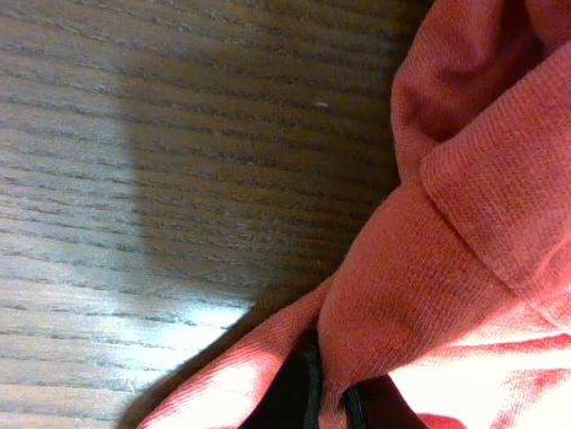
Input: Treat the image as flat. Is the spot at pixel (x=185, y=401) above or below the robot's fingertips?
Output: below
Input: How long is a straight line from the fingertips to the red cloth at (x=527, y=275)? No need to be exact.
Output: 2 inches
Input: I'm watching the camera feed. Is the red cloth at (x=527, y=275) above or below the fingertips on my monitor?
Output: above
